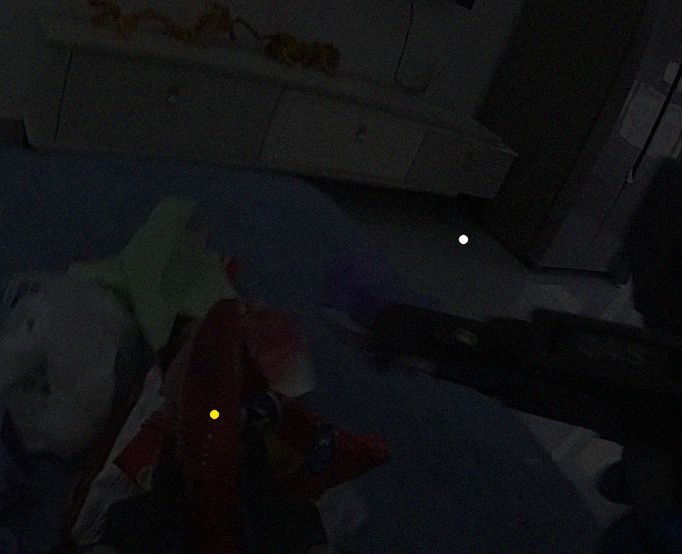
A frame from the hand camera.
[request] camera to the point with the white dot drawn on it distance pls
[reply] Maybe 2.18 m.
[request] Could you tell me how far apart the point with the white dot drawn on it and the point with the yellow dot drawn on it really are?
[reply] Just about 2.15 m.
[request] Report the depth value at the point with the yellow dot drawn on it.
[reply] About 0.11 m.
